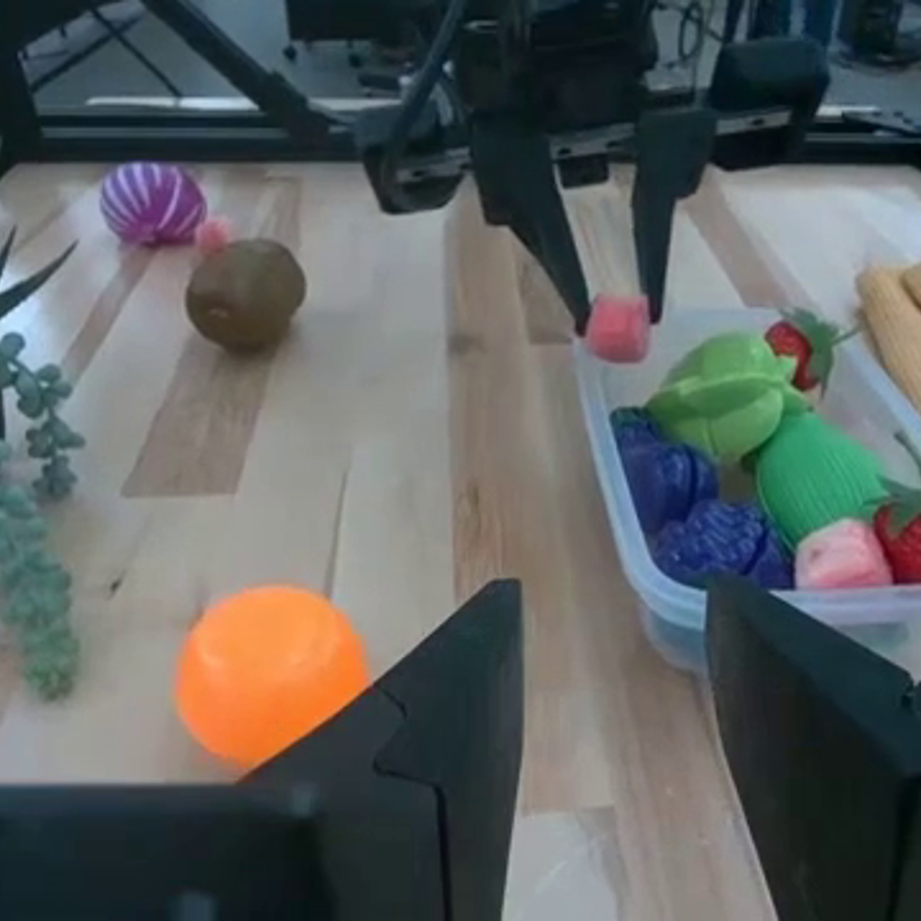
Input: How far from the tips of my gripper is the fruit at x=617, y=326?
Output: The gap is 21.9 cm.
